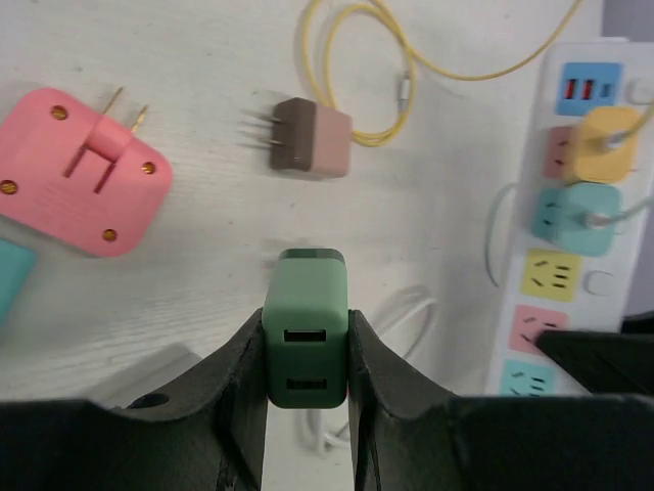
Width across the green two-port USB plug at pixel column 305, row 344, please. [mm]
24 millimetres.
how long is the green two-port USB plug at pixel column 305, row 344 actually, not in the image
[mm]
55 millimetres.
Check which of the pink adapter and the yellow plug at pixel column 610, row 143 is farther from the camera.
The yellow plug.
Which lies at the greater depth: the strip or the green two-port USB plug at pixel column 305, row 344?
The strip.
